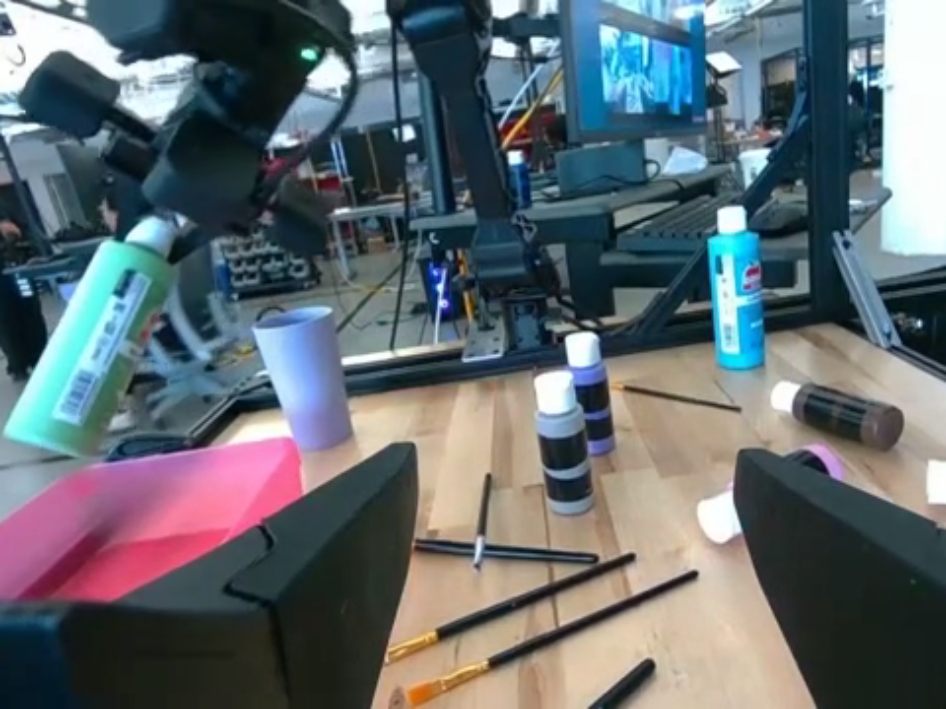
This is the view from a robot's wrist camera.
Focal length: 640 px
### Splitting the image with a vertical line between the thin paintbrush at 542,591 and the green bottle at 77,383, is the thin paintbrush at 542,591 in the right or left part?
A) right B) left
A)

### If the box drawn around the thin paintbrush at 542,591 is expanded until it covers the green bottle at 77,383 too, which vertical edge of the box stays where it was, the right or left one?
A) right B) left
A)

